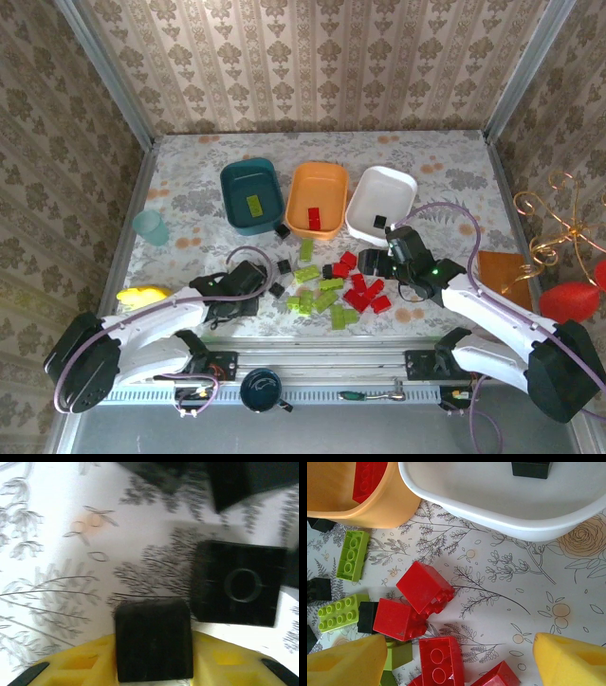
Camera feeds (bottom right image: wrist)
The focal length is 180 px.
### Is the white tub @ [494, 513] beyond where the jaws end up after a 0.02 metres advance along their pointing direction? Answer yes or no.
yes

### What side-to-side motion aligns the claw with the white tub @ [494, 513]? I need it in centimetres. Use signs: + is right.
2.2

